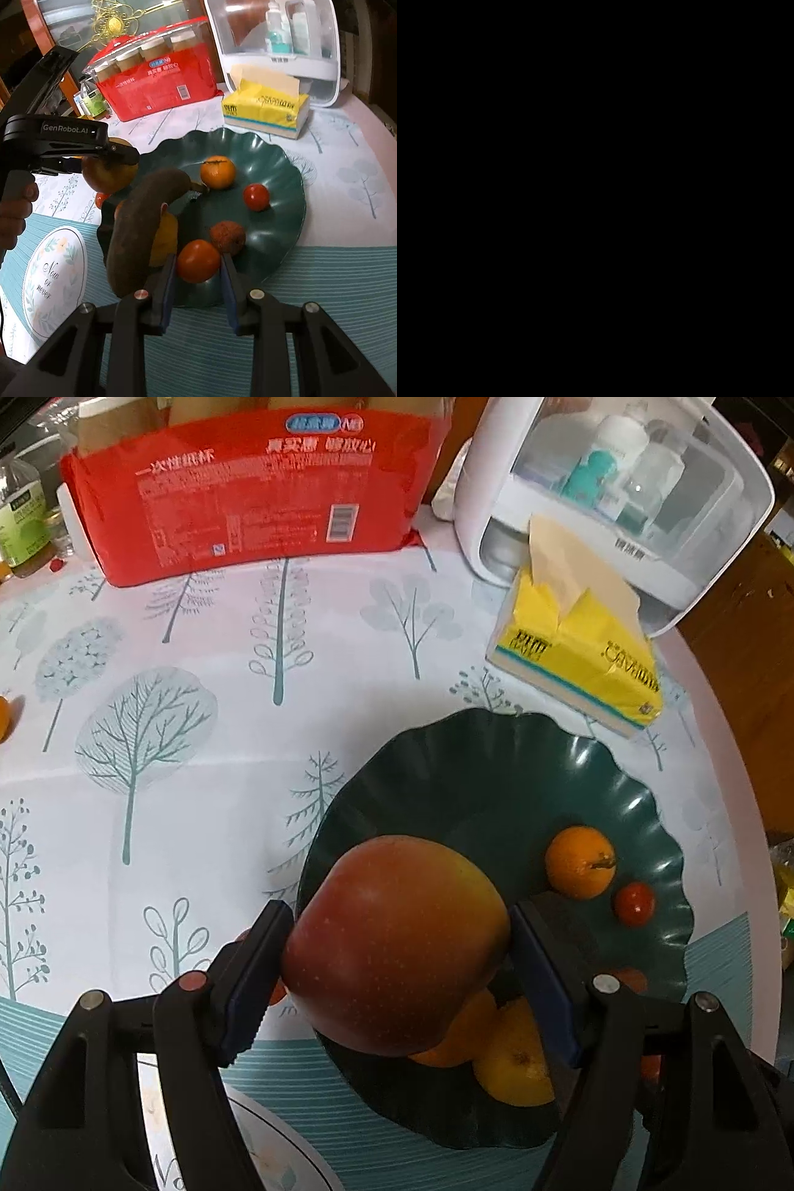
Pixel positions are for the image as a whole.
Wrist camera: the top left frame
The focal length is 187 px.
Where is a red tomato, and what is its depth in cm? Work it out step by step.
Position in the image: (256, 197)
Endpoints: (255, 183), (256, 212)
Apparent span = sqrt((256 - 255)^2 + (212 - 183)^2) = 29 px
Physical span ≈ 2.9 cm
Depth = focal length * physical span / apparent span = 187 * 2.9 / 29 = 18.7 cm
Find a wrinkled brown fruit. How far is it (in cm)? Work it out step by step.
Position in the image: (228, 236)
Endpoints: (209, 233), (245, 241)
Apparent span = sqrt((245 - 209)^2 + (241 - 233)^2) = 37 px
Physical span ≈ 3.2 cm
Depth = focal length * physical span / apparent span = 187 * 3.2 / 37 = 16.2 cm
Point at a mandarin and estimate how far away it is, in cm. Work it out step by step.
Position in the image: (217, 171)
Endpoints: (200, 172), (236, 172)
Apparent span = 236 - 200 = 36 px
Physical span ≈ 4.0 cm
Depth = focal length * physical span / apparent span = 187 * 4.0 / 36 = 20.8 cm
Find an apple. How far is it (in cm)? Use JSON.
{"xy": [109, 177], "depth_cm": 17.8}
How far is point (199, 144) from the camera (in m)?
0.266
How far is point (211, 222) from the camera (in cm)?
19.6
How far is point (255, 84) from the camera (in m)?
0.241
